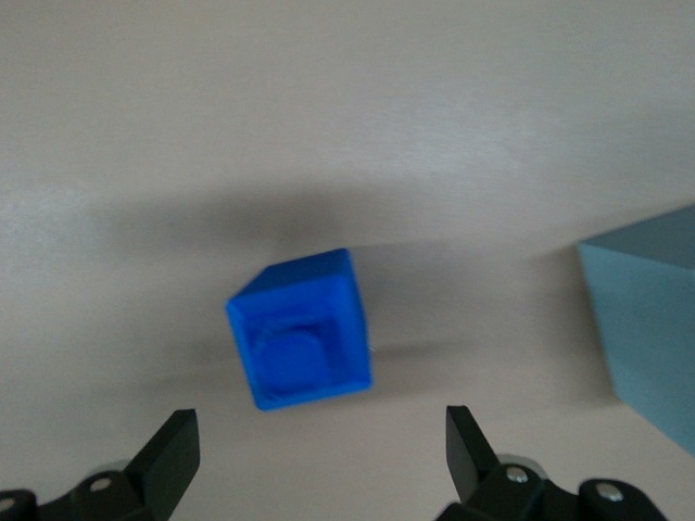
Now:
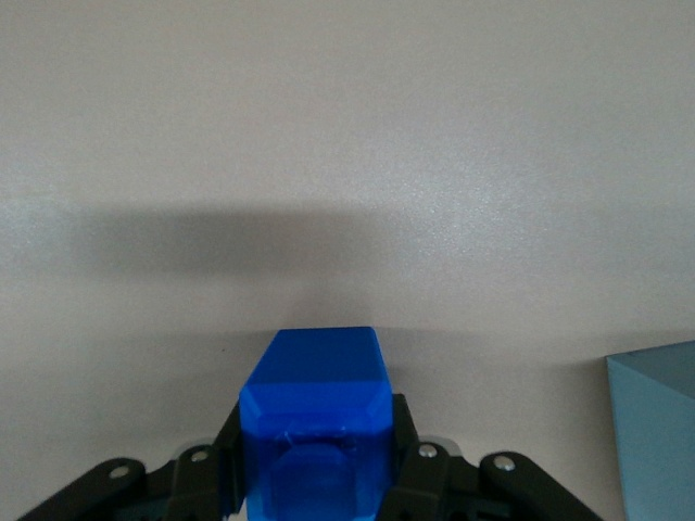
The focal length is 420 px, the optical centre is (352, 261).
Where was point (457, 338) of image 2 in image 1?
[437, 243]
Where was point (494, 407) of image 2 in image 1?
[479, 300]
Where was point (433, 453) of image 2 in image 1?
on the gripper
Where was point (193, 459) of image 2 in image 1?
on the gripper
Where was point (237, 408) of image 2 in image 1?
on the gripper
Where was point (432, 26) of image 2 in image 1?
out of view
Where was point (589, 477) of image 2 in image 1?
[571, 348]
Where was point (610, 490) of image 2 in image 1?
[592, 357]
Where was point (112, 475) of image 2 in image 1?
on the gripper
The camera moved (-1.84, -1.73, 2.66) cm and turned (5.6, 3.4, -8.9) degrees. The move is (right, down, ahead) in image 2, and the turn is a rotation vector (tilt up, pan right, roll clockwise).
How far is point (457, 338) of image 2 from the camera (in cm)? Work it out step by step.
In image 1: (437, 243)
Lens distortion: small
Without the rotation = (437, 243) rotated by (-5.6, -3.4, 8.9) degrees = (410, 295)
Parallax in x = 410 - 457 = -47 px
Pixels from centre = 410 - 352 = 58 px
Depth = (focal length * move right - pixels from centre * move ahead) / parallax = (420 * (-1.84) - 58 * 2.66) / (-47) = (-772.8 - 154.28) / (-47) = -927.08 / (-47) = 19.7 cm
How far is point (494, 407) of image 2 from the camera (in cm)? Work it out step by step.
In image 1: (479, 300)
Lens distortion: small
Without the rotation = (479, 300) rotated by (-5.6, -3.4, 8.9) degrees = (443, 358)
Parallax in x = 443 - 494 = -51 px
Pixels from centre = 443 - 352 = 91 px
Depth = (focal length * move right - pixels from centre * move ahead) / parallax = (420 * (-1.84) - 91 * 2.66) / (-51) = (-772.8 - 242.06) / (-51) = -1014.86 / (-51) = 19.9 cm
